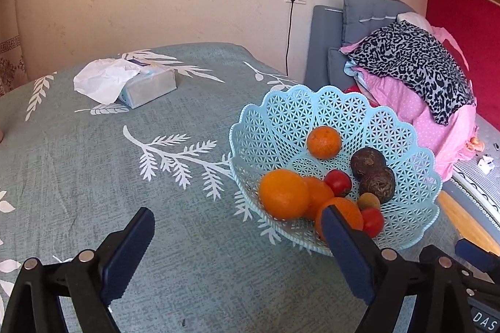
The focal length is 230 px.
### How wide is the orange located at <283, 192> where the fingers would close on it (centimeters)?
3.7 centimeters

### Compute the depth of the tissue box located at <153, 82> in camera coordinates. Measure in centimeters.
32.5 centimeters

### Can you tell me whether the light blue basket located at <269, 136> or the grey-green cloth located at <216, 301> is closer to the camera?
The grey-green cloth

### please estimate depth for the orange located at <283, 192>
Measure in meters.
0.154 meters

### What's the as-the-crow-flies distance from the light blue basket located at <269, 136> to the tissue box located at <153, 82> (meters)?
0.204 meters

